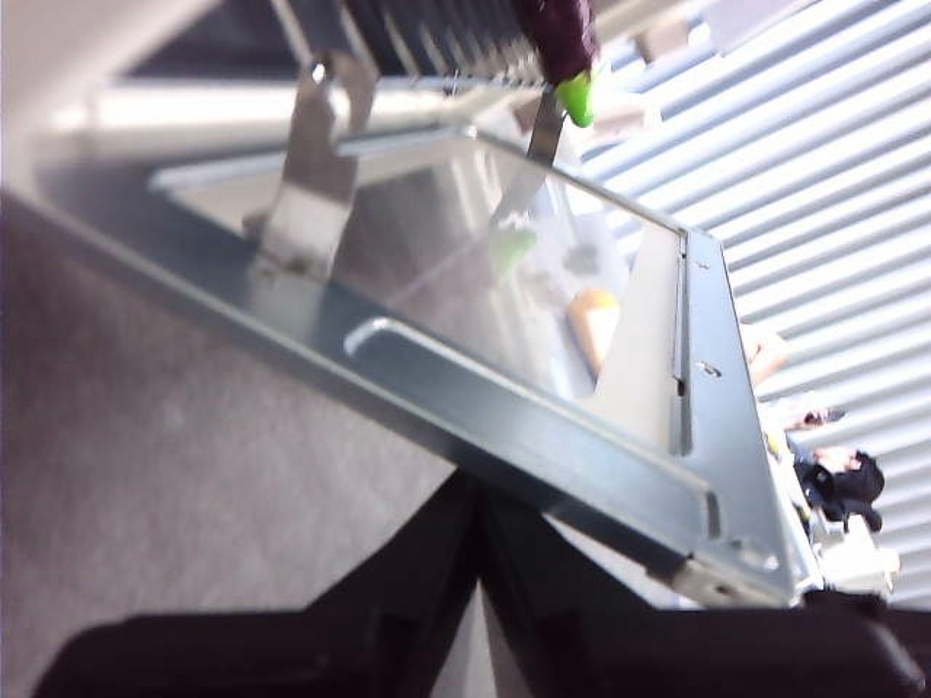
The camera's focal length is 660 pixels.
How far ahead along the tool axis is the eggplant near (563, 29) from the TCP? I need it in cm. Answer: Roughly 21.6 cm.
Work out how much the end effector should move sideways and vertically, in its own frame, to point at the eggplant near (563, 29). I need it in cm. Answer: It's 3.7 cm to the right and 10.1 cm up in the gripper's frame.
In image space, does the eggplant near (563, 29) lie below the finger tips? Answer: No.
